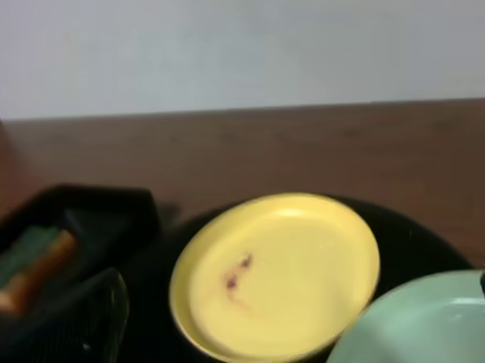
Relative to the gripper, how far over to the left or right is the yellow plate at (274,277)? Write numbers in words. Two centimetres left
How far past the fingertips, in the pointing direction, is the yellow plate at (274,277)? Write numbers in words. Nineteen centimetres
